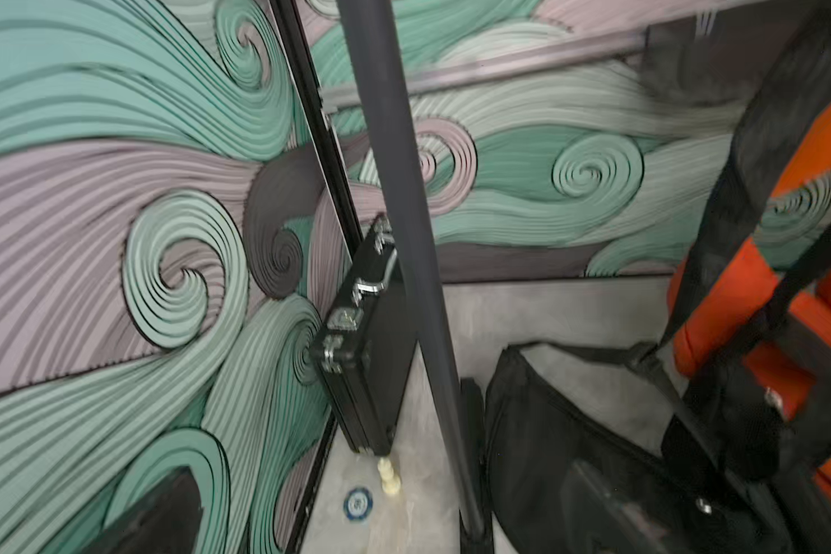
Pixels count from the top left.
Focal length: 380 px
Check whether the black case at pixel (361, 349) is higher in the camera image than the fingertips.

yes

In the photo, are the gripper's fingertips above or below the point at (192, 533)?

above

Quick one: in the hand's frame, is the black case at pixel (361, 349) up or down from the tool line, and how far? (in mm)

185 down

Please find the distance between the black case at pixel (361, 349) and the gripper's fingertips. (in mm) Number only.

331

